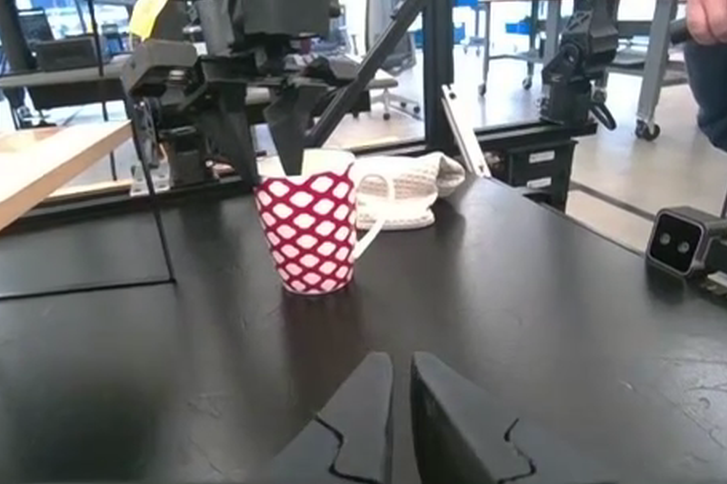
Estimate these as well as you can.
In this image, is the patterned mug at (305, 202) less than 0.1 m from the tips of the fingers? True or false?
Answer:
False.
